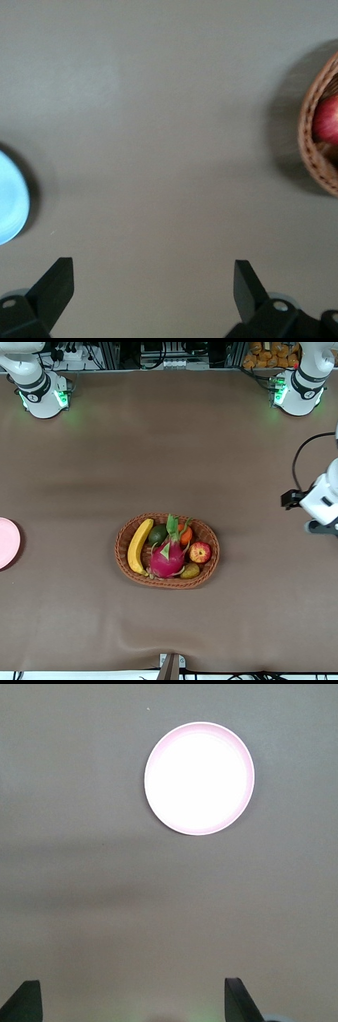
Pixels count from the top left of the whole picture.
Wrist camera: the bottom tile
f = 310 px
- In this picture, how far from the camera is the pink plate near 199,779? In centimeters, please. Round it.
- It's about 57 cm away.
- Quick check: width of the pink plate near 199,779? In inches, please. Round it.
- I'd say 8 in.
